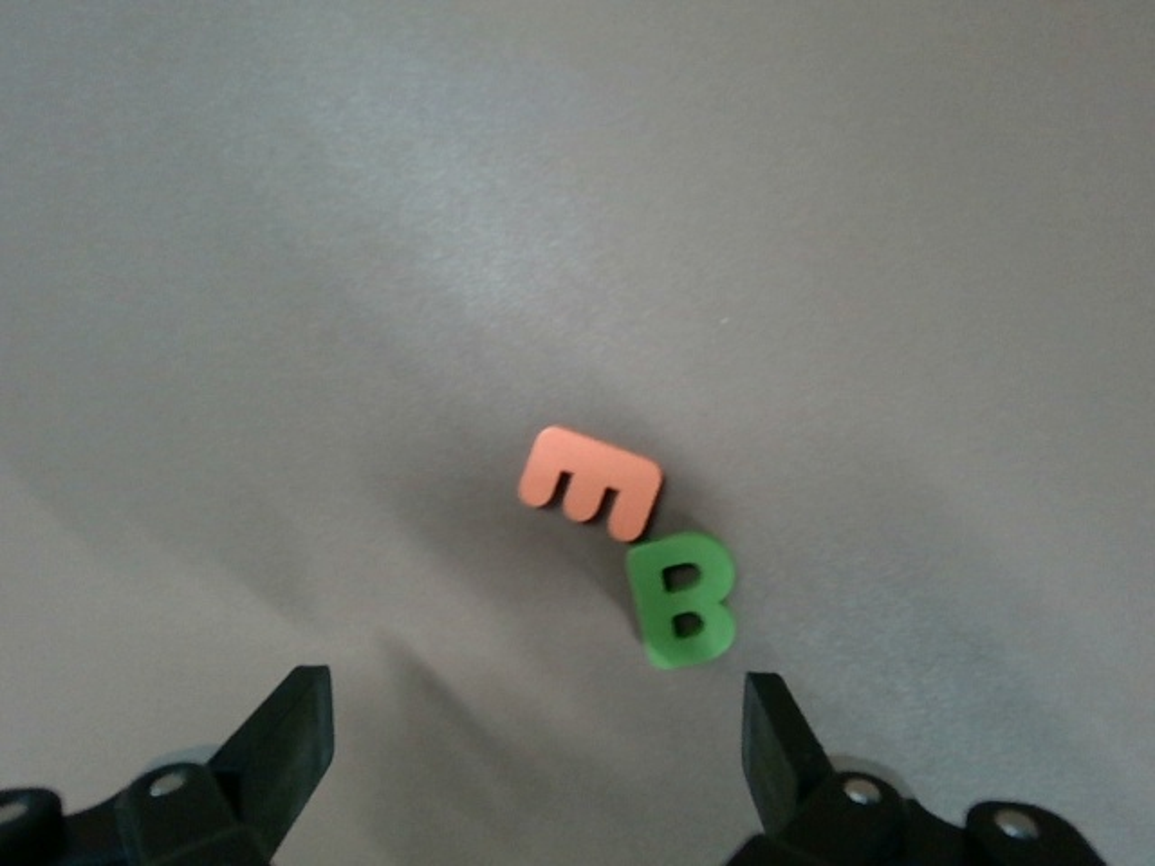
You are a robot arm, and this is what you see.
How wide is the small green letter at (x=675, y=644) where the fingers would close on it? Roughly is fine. About 1 inch.
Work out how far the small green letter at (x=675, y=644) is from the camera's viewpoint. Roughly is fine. About 7 inches.
